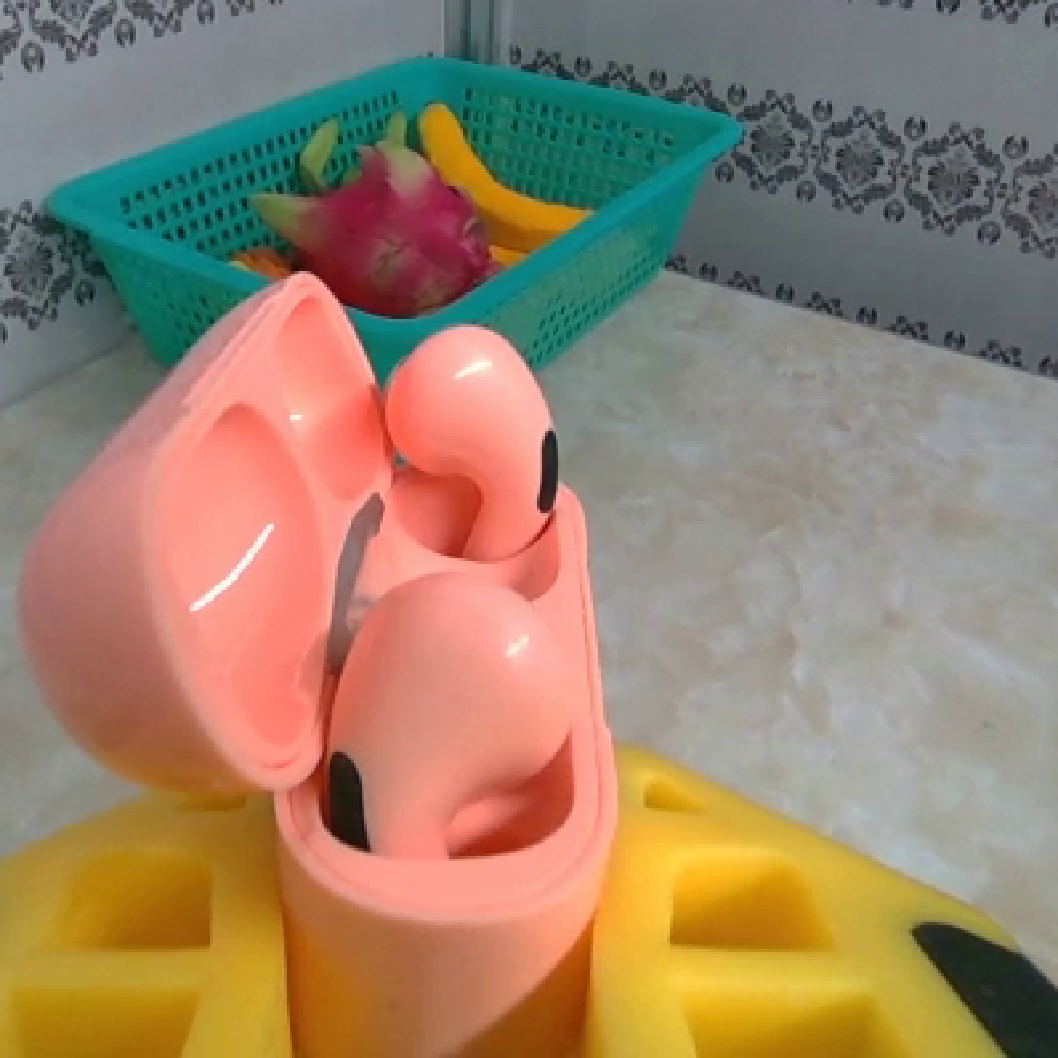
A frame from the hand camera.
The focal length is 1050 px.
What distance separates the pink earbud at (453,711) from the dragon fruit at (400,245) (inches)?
19.9
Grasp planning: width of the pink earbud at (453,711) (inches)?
0.5
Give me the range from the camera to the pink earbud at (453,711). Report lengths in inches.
2.4
